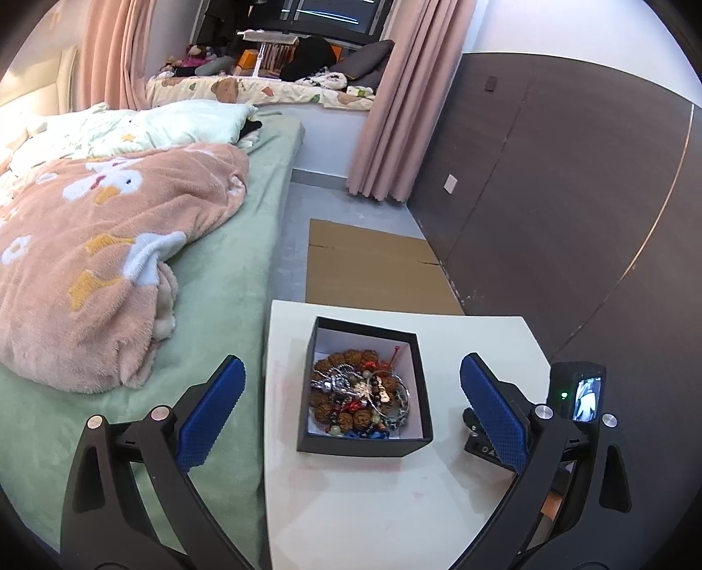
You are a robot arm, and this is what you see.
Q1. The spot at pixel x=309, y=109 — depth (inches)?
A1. 54.8 in

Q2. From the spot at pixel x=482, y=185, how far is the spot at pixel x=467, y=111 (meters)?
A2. 0.511 m

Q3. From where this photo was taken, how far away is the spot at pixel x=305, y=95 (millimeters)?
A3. 1322 mm

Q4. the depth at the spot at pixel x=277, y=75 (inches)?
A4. 59.4 in

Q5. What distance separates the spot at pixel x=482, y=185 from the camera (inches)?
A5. 42.6 in

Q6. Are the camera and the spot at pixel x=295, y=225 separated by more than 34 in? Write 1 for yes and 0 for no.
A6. 1

